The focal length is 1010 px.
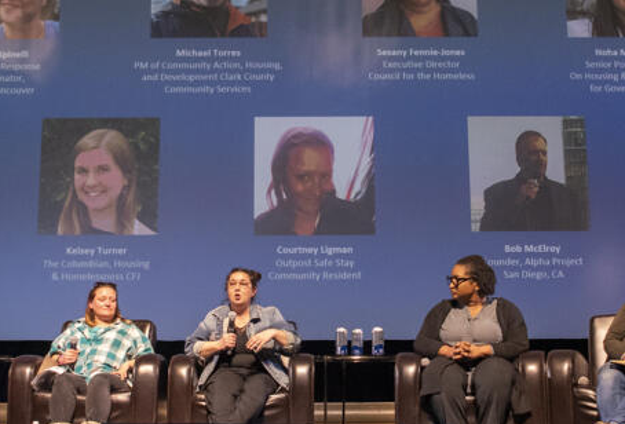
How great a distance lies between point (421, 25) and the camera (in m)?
5.87

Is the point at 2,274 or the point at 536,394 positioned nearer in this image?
the point at 536,394

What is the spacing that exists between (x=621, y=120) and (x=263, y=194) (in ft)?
6.87

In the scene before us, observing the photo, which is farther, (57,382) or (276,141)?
(276,141)

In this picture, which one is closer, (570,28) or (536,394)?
(536,394)

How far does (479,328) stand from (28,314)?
2.53 m

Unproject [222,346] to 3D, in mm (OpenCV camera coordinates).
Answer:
(-439, 658, 4952)

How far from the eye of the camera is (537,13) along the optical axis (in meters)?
5.83

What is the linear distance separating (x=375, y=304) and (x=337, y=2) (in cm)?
178

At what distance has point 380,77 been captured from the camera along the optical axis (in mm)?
5807

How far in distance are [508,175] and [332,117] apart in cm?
106

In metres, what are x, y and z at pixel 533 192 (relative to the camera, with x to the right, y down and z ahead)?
(1.26, -0.11, 5.67)

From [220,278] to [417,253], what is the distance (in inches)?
44.2

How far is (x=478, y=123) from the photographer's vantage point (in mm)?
5737

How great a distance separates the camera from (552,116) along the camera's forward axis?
5729 millimetres

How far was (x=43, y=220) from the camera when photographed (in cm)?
579

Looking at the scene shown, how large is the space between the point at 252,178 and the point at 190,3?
1105 millimetres

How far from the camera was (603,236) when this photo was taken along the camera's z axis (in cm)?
562

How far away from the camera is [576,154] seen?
5696 mm

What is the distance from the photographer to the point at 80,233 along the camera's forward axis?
18.9 feet

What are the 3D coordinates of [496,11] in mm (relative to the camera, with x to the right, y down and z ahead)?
(1074, -1168, 5846)
